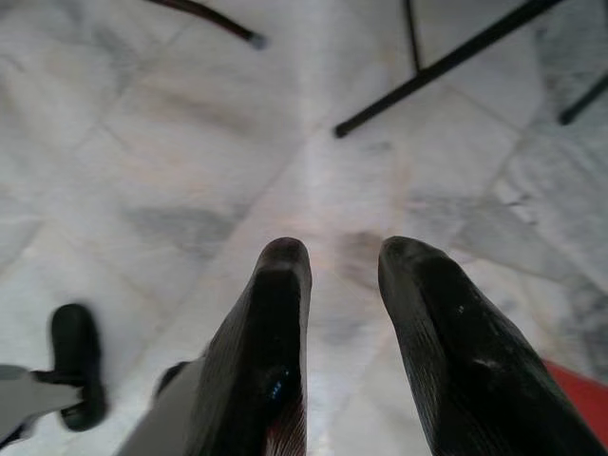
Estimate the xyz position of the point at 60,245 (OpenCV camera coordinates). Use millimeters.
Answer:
(-423, 38, 655)

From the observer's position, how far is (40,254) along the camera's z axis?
0.652 metres

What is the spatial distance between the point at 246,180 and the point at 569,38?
31.48 inches

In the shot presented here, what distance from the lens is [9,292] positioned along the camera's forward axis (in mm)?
641

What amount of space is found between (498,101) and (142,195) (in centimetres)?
73.9

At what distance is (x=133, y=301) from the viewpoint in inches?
25.32

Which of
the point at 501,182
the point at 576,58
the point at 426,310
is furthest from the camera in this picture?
the point at 576,58

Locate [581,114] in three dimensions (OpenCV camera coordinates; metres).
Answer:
(0.596, -0.235, 0.818)

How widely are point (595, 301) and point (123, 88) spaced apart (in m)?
0.953

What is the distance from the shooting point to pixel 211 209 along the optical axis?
0.675 metres

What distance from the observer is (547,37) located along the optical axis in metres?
0.857

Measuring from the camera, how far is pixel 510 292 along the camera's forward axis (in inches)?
26.42

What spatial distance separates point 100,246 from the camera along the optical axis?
0.657 metres

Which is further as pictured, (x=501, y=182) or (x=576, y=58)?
(x=576, y=58)

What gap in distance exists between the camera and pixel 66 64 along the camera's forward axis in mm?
755

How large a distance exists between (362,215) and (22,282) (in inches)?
23.44

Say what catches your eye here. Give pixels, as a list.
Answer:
- marble floor (190, 142)
